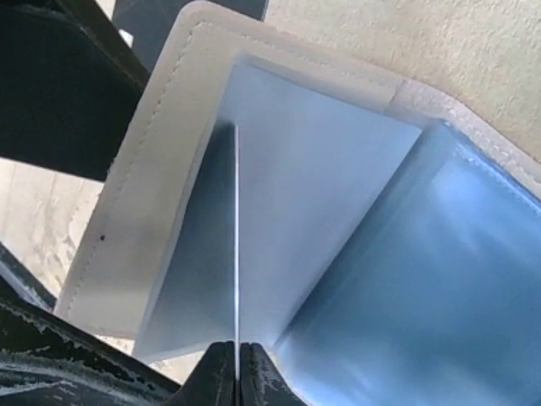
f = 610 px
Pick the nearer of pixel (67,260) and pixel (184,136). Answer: Pixel (184,136)
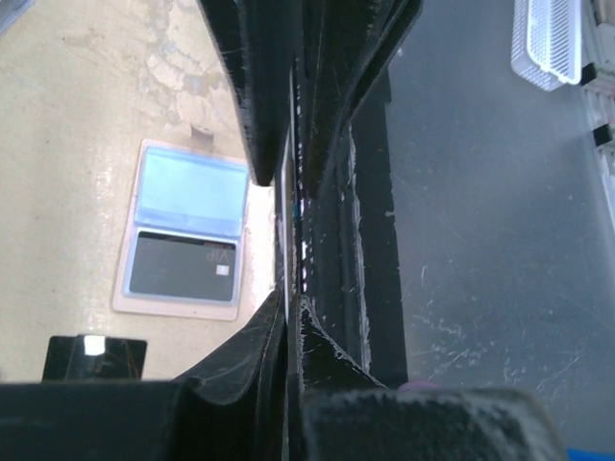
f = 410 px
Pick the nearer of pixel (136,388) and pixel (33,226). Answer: Pixel (136,388)
